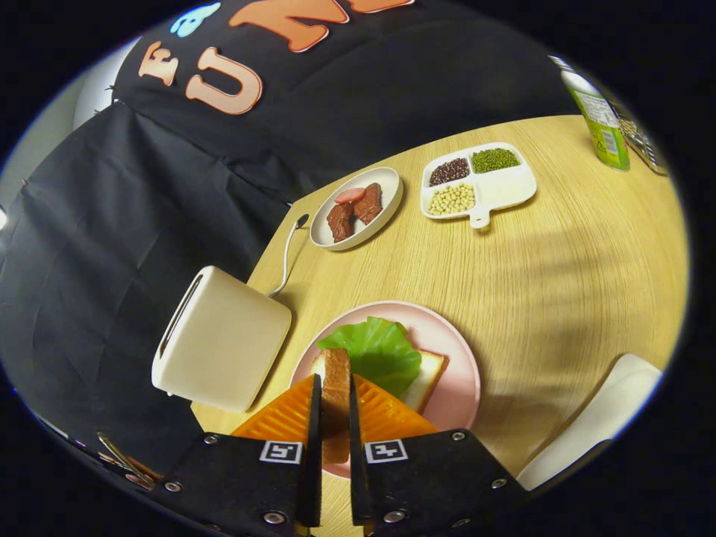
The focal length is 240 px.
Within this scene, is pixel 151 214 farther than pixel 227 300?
Yes

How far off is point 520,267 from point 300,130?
0.782m

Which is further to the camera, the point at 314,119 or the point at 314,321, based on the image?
the point at 314,119

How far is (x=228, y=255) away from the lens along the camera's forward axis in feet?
3.283

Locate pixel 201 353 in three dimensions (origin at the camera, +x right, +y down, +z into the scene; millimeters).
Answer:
(-201, 126, 252)

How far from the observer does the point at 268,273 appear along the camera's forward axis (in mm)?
575

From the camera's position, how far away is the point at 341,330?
0.267 m

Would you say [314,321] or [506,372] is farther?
[314,321]

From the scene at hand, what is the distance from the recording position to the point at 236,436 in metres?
0.059

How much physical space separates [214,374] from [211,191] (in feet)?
3.240

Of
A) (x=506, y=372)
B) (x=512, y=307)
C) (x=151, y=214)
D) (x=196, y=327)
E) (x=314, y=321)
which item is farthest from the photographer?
(x=151, y=214)

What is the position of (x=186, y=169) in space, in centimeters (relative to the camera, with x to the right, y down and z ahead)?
(-77.7, -54.5, 84.6)

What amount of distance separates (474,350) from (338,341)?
14.5cm

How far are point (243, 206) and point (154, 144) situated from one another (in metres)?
0.663

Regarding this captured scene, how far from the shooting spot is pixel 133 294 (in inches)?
26.24

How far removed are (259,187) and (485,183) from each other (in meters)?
1.014

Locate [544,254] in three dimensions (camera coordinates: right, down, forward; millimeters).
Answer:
(180, -17, 185)

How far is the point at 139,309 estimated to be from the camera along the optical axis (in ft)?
2.210

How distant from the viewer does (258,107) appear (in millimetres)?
593

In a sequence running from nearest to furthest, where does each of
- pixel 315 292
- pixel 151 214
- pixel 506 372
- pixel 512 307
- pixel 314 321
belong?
pixel 506 372 → pixel 512 307 → pixel 314 321 → pixel 315 292 → pixel 151 214

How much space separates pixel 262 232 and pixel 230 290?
0.846m

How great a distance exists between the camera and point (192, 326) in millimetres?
249

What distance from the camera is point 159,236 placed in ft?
2.558
